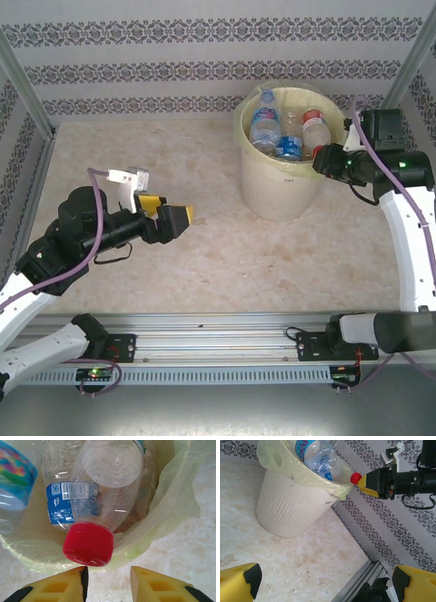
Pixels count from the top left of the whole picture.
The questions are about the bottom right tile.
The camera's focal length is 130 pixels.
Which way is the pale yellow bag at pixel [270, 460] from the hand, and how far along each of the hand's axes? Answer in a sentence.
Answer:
Getting the fingertips onto the pale yellow bag at pixel [270, 460] requires moving 13.9 centimetres left, 6.6 centimetres up and 28.9 centimetres forward.
